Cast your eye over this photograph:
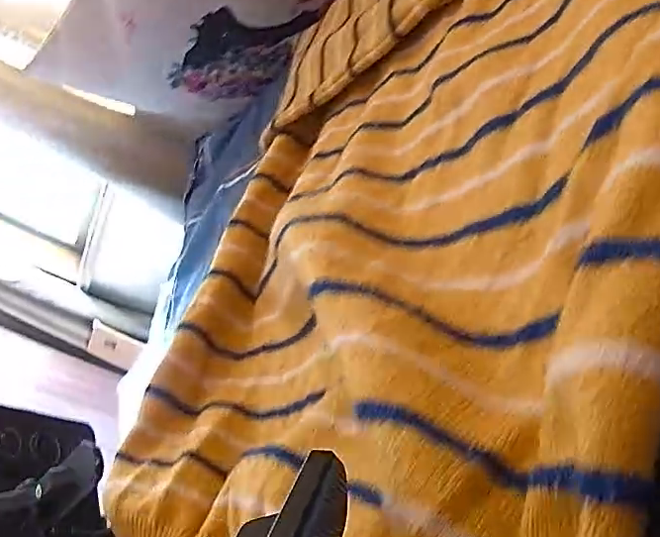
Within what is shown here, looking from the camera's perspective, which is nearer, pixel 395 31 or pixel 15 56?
pixel 395 31

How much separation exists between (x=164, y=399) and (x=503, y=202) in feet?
0.742

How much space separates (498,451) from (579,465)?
0.032 metres

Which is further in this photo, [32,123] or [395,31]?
[32,123]

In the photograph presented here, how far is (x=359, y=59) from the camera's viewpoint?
0.360 m

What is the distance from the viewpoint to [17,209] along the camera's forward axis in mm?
1509

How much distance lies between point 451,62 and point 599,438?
0.204 m

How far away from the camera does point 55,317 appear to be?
158.7cm

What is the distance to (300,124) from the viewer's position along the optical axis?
0.422 metres

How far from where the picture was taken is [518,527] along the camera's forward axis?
0.109 m

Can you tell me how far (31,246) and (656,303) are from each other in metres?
1.677

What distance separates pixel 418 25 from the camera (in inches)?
13.16

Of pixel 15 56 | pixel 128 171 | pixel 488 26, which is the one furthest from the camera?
pixel 128 171

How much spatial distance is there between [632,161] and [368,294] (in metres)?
0.101

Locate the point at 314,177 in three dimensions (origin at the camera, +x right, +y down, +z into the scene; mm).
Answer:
(-10, -50, 341)

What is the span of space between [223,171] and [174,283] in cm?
15.0

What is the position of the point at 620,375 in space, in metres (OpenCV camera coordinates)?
(0.049, 0.018, 0.095)

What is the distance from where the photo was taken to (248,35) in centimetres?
59.4

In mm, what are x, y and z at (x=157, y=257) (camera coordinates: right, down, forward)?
(-422, -30, 1457)

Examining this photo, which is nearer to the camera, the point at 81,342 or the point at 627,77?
the point at 627,77

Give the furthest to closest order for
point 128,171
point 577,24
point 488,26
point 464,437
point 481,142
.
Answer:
point 128,171, point 488,26, point 481,142, point 577,24, point 464,437

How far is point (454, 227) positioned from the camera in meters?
0.200

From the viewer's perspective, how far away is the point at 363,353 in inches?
6.45
